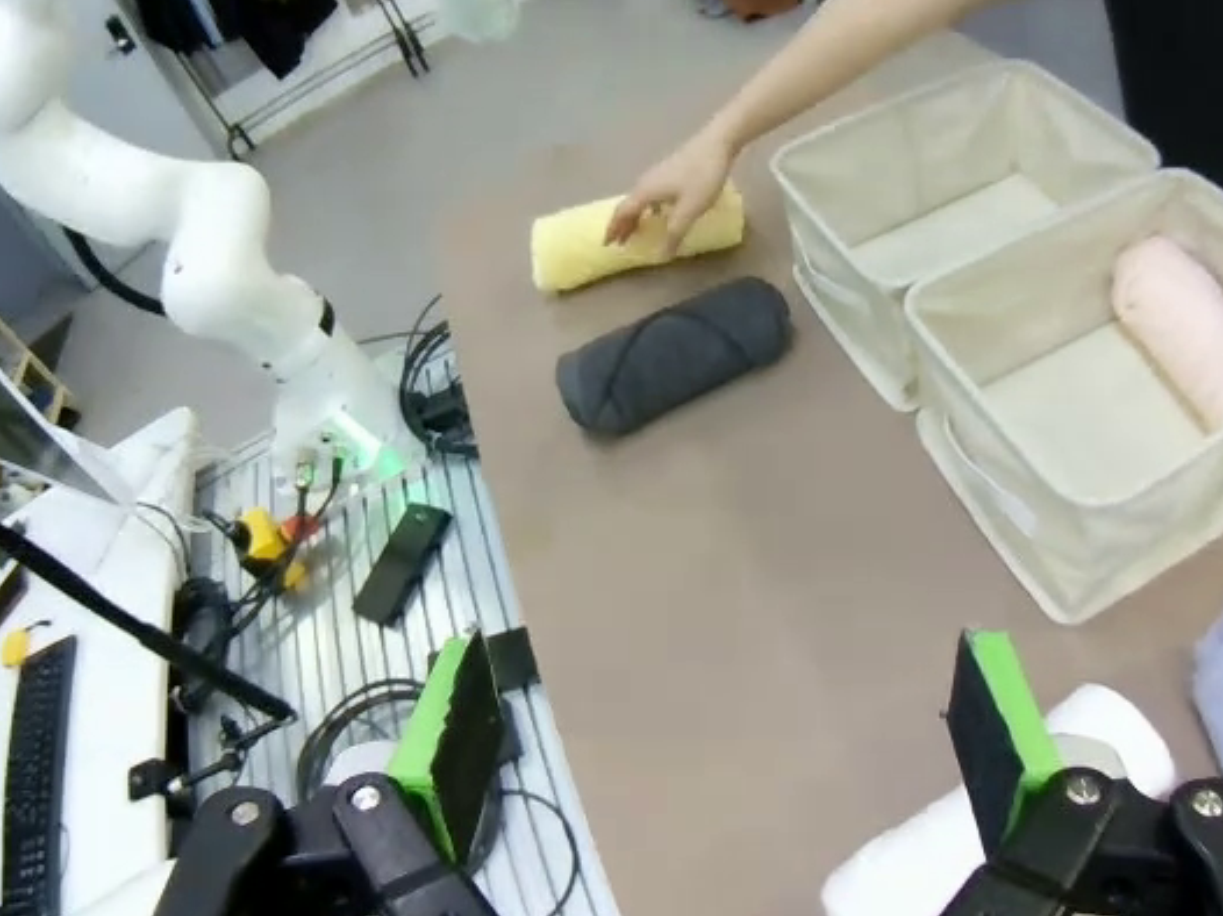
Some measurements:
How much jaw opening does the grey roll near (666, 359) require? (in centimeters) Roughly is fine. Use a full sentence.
Side to side, the width of the grey roll near (666, 359) is about 8 cm.
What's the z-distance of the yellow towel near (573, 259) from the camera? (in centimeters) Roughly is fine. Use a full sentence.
The range from the camera to the yellow towel near (573, 259) is 86 cm.
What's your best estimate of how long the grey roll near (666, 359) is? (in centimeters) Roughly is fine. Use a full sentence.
The object referred to as the grey roll near (666, 359) is roughly 21 cm long.
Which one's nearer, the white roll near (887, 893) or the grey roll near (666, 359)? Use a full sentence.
Looking at the white roll near (887, 893) and the grey roll near (666, 359), what sits nearer the lens is the white roll.
